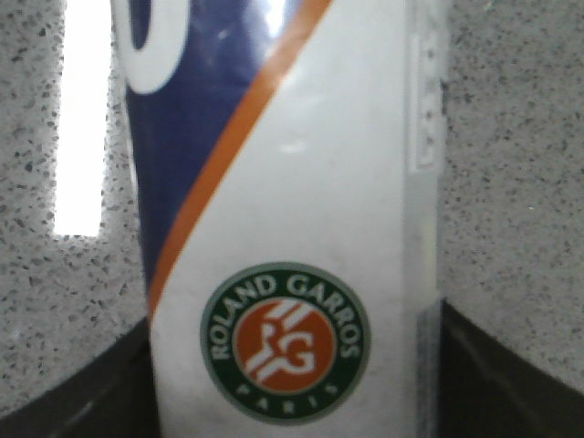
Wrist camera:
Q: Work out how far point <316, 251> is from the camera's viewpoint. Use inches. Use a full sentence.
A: Measured from the camera, point <316, 251> is 2.6 in away.
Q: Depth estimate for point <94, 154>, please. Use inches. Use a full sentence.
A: From the viewpoint of this photo, point <94, 154> is 6.0 in away.
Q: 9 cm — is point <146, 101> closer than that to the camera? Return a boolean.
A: True
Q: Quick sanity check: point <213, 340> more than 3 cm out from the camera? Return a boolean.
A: True
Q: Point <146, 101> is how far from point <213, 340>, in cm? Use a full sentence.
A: The segment joining point <213, 340> and point <146, 101> has a length of 3.8 cm.
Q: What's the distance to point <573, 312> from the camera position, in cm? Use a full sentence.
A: The camera is separated from point <573, 312> by 20.3 cm.
